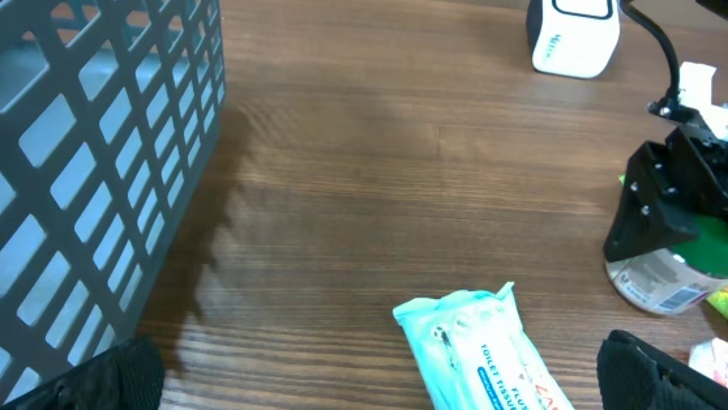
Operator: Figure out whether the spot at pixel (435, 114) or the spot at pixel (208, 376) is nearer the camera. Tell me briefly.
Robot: Should be the spot at pixel (208, 376).
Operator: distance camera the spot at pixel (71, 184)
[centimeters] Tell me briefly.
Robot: It's about 17.4 centimeters away.
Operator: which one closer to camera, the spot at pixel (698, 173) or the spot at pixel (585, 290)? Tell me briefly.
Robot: Should be the spot at pixel (698, 173).
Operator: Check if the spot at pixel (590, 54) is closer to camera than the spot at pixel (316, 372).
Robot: No
